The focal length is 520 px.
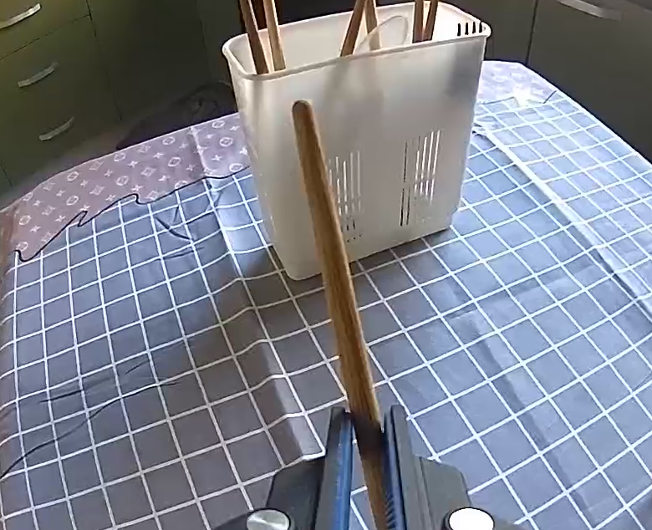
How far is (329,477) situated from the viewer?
3.60 inches

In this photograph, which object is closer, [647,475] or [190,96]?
[647,475]

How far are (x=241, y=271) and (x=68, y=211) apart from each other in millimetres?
199

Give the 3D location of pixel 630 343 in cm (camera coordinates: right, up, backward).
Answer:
(20.2, -5.0, -29.6)

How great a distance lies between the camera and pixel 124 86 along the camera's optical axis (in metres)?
1.69

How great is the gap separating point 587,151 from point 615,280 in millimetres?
168

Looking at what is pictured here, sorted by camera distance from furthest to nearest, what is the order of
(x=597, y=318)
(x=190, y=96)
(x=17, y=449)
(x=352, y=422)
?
(x=190, y=96) → (x=597, y=318) → (x=17, y=449) → (x=352, y=422)

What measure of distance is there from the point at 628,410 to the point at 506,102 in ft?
1.15

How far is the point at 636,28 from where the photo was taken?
0.68 m

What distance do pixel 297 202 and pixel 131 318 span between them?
14.6cm

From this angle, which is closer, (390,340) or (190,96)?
(390,340)

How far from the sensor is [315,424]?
0.28m

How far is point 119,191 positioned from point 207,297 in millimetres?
169

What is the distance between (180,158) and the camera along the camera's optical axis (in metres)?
0.47

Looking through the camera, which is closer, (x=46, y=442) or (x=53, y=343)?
(x=46, y=442)

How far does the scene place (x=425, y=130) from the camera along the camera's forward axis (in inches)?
11.59

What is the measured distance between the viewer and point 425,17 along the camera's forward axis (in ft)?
0.98

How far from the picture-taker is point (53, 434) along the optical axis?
0.28 metres

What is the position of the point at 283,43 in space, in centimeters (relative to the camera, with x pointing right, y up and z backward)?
(-2.6, 13.0, -28.2)

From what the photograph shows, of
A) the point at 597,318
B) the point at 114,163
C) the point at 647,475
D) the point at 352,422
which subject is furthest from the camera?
the point at 114,163

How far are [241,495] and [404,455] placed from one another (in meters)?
0.19

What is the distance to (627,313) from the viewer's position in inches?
12.29

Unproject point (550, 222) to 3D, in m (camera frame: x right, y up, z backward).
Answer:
(0.174, 0.035, -0.374)
